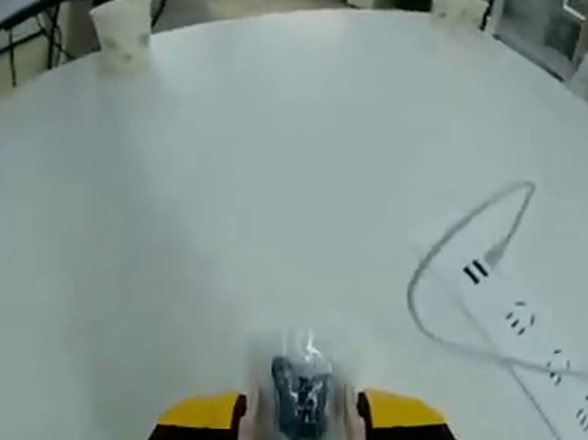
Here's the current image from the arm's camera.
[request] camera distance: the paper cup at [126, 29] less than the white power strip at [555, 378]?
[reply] no
